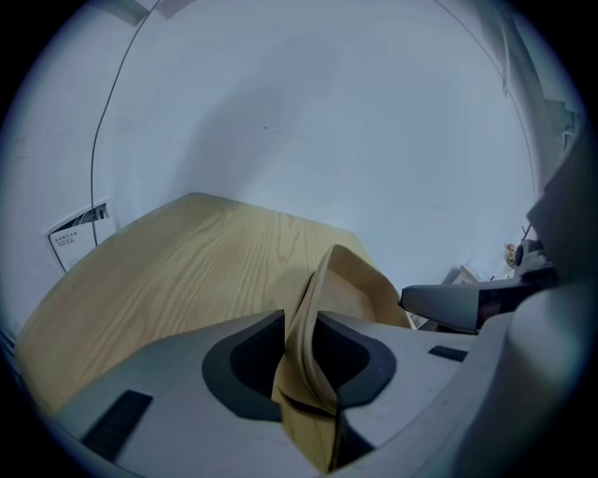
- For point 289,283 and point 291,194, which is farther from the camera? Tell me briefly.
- I think point 291,194.
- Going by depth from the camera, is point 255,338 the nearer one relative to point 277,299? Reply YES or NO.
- YES
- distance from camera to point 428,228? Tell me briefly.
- 50.3 centimeters, roughly.
